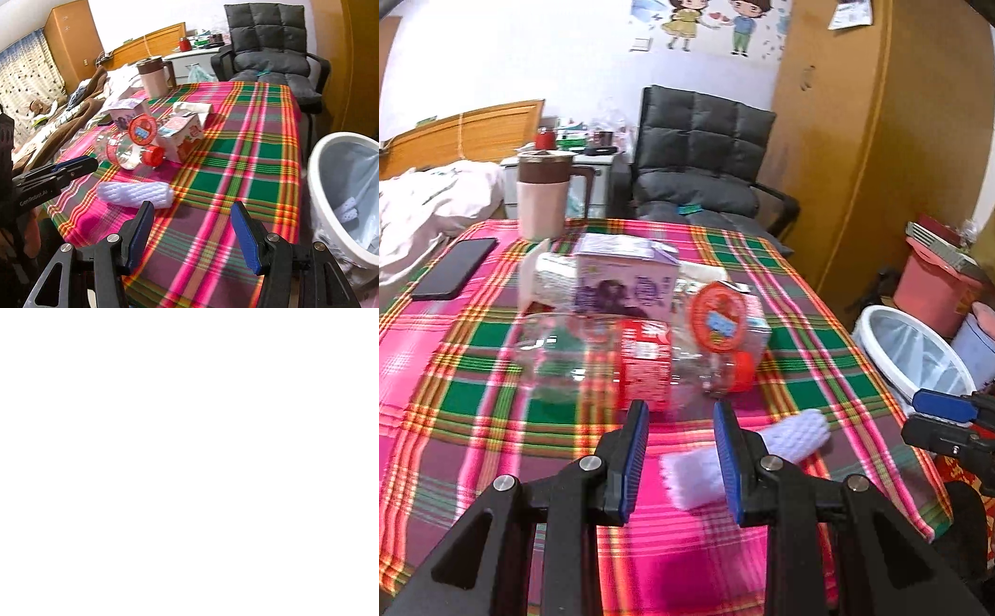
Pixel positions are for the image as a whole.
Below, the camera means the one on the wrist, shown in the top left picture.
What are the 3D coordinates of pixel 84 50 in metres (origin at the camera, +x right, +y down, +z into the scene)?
(-1.404, -1.421, 1.621)

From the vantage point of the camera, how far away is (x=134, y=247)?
70mm

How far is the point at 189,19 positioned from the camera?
1.121 metres

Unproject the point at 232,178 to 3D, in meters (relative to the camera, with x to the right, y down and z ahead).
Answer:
(0.055, 0.031, 0.213)

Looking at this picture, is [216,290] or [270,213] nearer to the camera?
[216,290]

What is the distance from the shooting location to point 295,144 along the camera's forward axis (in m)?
0.230

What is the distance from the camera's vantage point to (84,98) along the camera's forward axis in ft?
4.203

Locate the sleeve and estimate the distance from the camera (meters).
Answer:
(136, 192), 0.194 meters

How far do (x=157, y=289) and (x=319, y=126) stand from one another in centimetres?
91.7

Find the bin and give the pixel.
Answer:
(339, 250)

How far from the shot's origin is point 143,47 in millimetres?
1437

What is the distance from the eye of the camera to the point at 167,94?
1.758ft

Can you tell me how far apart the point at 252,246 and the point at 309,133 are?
0.802 m

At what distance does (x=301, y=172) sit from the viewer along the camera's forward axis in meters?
0.197

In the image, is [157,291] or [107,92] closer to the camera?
[157,291]

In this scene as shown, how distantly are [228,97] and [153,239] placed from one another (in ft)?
1.213

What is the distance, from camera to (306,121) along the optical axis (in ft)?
2.177

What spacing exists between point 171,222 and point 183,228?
1.8 centimetres

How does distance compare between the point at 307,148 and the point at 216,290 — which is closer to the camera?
the point at 216,290
